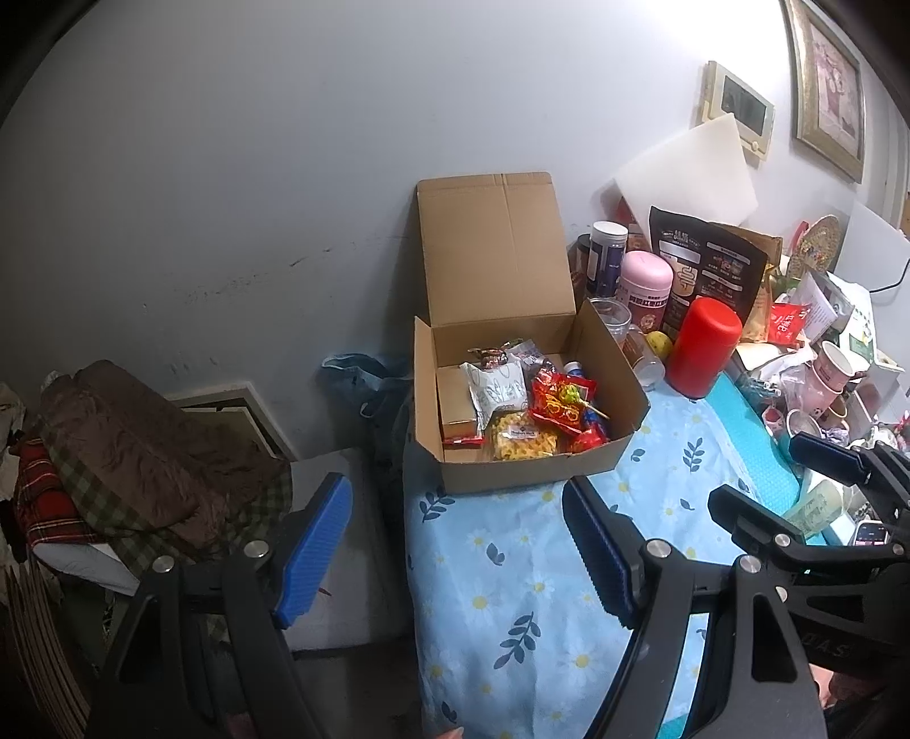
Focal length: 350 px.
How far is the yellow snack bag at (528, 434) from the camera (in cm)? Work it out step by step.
Actual span ~ 9.7 cm
Opposite edges: (487, 437), (559, 432)
Span in pixels = sqrt((559 - 487)**2 + (437 - 432)**2) = 72 px
Depth = focal length * actual span / span in pixels = 350 * 9.7 / 72 = 47.2 cm
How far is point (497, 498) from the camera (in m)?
0.42
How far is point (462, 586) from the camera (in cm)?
33.6
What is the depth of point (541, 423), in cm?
45.5
